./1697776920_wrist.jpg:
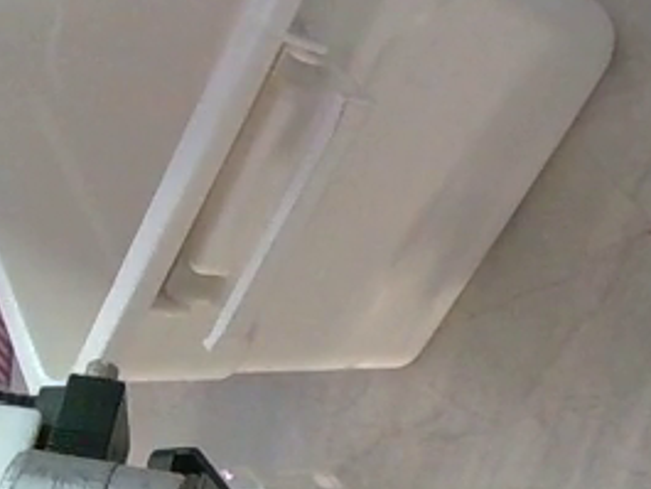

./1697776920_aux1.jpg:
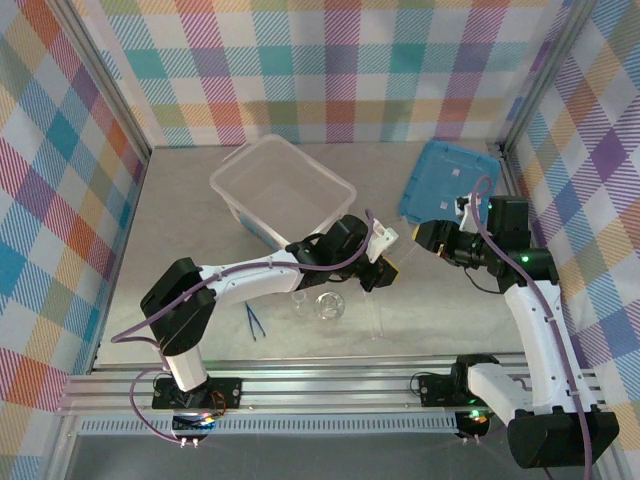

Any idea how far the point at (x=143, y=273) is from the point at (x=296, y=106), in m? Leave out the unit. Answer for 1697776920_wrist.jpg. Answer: 0.071
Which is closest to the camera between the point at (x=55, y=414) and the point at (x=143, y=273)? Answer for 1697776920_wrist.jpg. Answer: point at (x=55, y=414)
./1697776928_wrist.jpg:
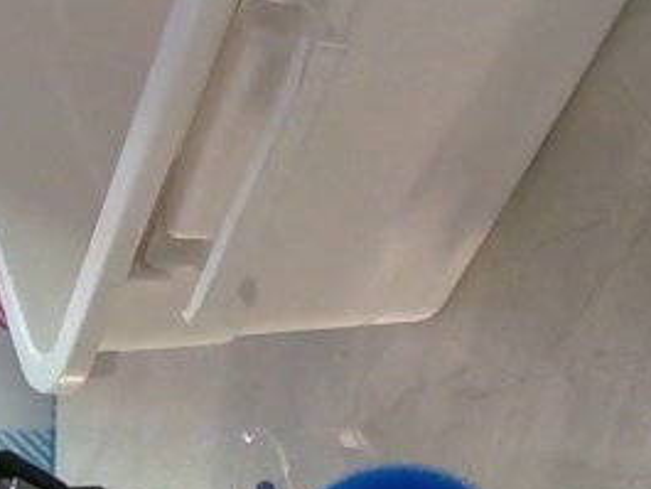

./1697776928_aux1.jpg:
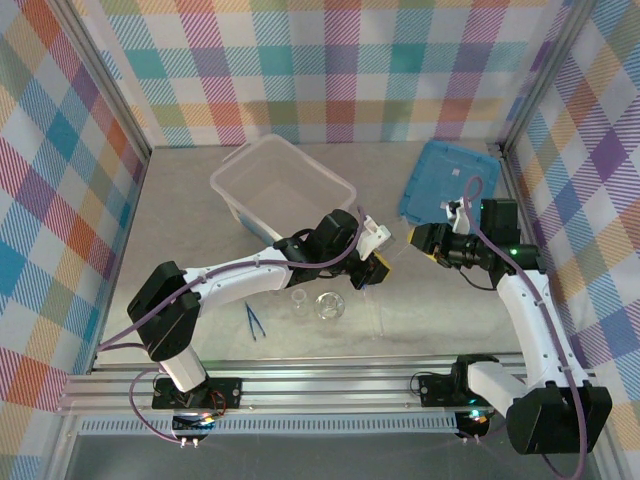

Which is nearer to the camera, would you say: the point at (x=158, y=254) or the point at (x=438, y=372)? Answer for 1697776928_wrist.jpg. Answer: point at (x=158, y=254)
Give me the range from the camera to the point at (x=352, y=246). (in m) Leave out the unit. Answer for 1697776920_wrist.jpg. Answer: 0.367
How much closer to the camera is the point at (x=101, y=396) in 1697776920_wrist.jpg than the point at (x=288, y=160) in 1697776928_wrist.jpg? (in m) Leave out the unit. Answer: 0.119
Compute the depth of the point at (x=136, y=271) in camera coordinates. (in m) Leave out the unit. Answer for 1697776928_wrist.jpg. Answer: 0.299
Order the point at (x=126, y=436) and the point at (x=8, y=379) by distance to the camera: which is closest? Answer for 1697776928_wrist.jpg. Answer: point at (x=126, y=436)
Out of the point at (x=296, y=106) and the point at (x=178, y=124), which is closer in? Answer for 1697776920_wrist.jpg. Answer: point at (x=296, y=106)
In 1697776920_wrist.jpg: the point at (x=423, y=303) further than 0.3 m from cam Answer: Yes.
